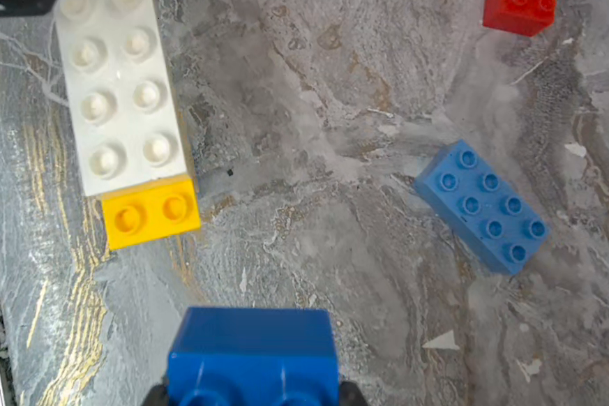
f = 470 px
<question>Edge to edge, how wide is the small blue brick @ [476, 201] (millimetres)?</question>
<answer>Around 36 mm across.</answer>
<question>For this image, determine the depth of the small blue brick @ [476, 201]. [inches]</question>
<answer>9.7 in or so.</answer>
